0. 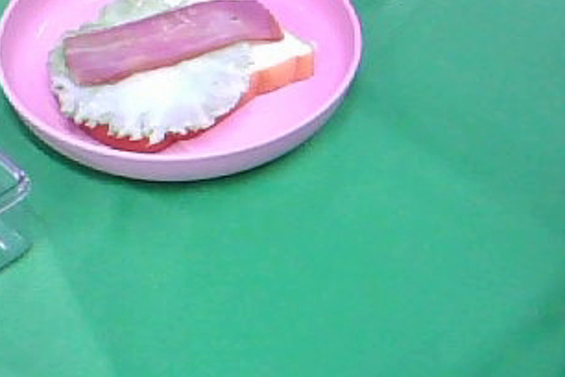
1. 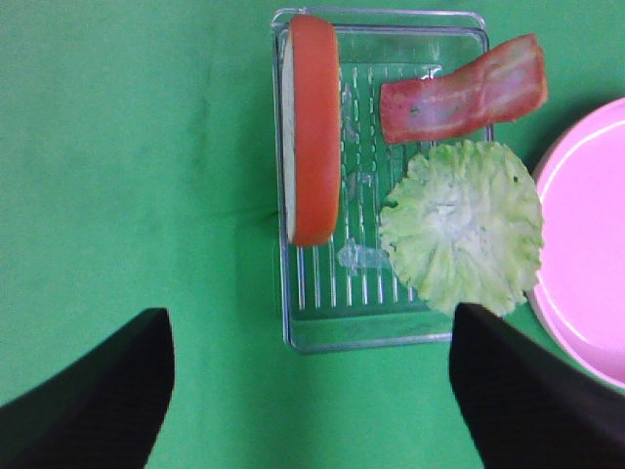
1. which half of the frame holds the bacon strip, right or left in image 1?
Right
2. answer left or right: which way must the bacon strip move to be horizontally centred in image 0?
Right
